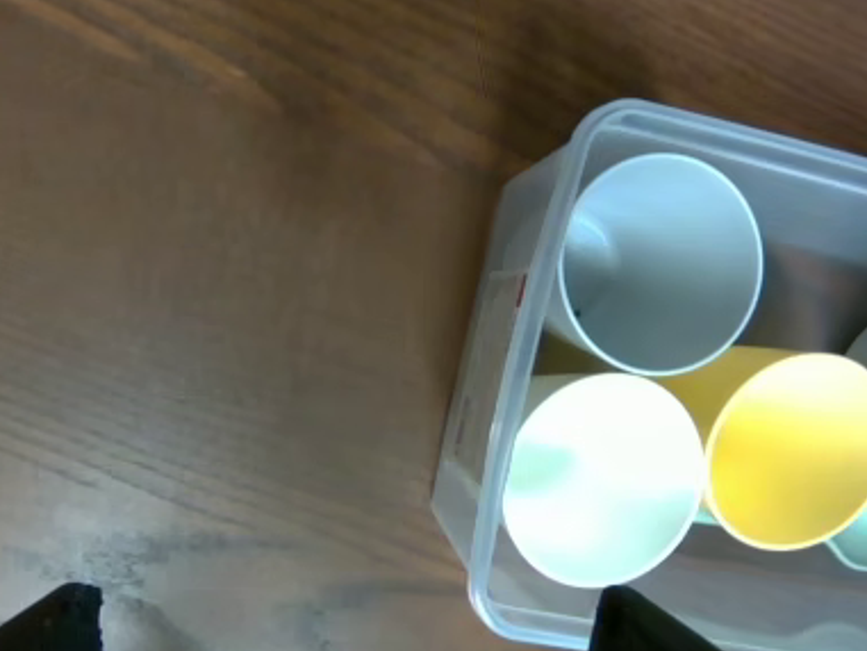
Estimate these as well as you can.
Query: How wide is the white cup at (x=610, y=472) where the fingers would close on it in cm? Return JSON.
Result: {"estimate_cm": 6.9}
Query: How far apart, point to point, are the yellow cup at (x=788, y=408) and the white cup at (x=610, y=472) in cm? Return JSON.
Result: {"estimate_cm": 7.9}
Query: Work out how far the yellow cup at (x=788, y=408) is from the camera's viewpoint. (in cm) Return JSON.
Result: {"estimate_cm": 28.1}
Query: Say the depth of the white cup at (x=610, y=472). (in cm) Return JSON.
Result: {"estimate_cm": 26.6}
